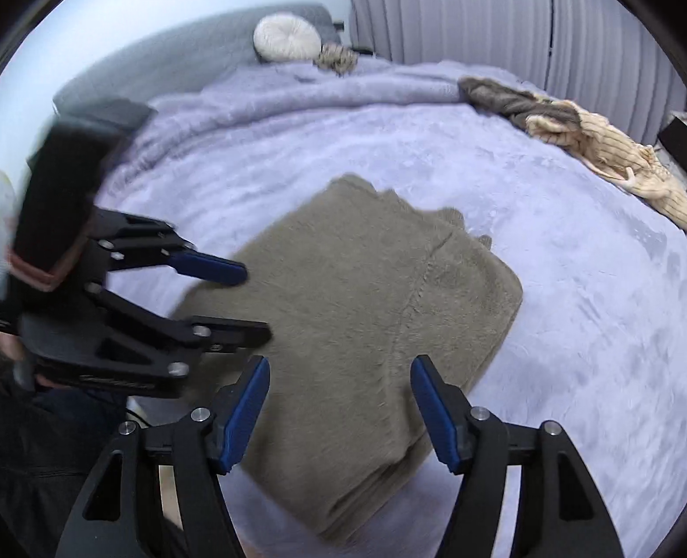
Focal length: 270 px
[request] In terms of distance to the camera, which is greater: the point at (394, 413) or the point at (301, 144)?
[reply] the point at (301, 144)
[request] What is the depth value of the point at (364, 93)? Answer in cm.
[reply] 53.7cm
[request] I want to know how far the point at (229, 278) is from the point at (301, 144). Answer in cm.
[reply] 35.7cm
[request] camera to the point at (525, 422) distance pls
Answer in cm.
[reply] 13.5cm
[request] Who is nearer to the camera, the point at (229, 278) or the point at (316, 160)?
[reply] the point at (229, 278)
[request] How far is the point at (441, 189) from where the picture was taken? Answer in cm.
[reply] 31.6cm
